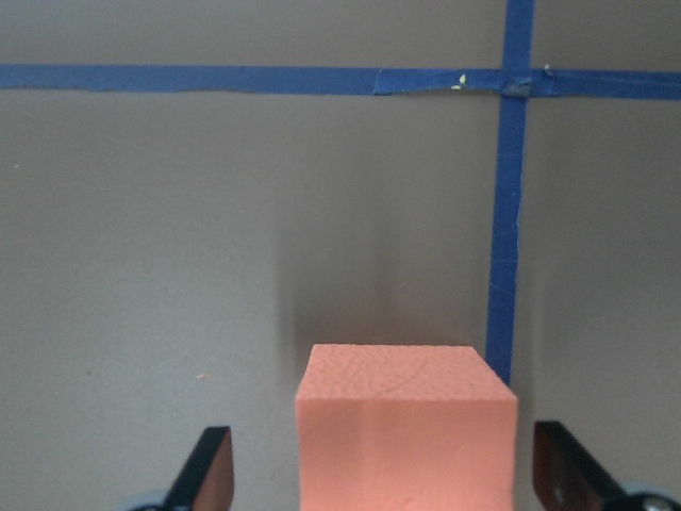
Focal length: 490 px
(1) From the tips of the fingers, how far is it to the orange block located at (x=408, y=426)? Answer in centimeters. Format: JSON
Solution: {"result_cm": 3.6}
